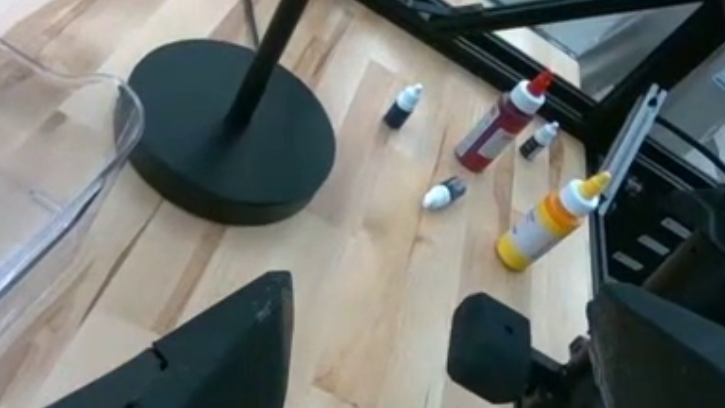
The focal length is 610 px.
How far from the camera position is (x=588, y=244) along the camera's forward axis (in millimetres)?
597

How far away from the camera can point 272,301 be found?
0.091m

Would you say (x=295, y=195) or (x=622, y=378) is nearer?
(x=622, y=378)

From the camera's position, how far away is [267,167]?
0.422 metres

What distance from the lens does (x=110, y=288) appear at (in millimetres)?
352

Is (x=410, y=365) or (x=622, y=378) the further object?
(x=410, y=365)

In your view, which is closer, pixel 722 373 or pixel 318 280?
pixel 722 373

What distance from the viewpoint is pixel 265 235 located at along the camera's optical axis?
0.422 metres

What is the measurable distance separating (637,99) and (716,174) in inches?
8.63

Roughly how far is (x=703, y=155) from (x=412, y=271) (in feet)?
1.812

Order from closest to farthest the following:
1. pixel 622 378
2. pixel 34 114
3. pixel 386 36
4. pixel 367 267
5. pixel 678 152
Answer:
pixel 622 378 → pixel 34 114 → pixel 367 267 → pixel 386 36 → pixel 678 152

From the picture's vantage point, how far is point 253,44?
1.738 feet

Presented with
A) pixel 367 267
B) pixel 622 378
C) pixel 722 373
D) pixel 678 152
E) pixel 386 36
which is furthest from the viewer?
pixel 678 152

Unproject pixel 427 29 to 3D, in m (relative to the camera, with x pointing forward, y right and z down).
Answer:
(0.660, 0.071, -0.190)

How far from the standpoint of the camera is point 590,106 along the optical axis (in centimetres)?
71.4

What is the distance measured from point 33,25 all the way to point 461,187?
1.134ft

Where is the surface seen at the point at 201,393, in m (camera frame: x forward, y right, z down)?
(0.066, -0.017, 0.020)

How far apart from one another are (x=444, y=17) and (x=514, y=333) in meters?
0.421

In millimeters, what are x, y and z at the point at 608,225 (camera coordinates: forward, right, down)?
(786, 323, 28)

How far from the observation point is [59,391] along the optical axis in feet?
1.016

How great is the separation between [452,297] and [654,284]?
0.611ft

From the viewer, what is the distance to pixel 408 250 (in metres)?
0.477

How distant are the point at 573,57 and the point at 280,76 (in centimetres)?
50.7
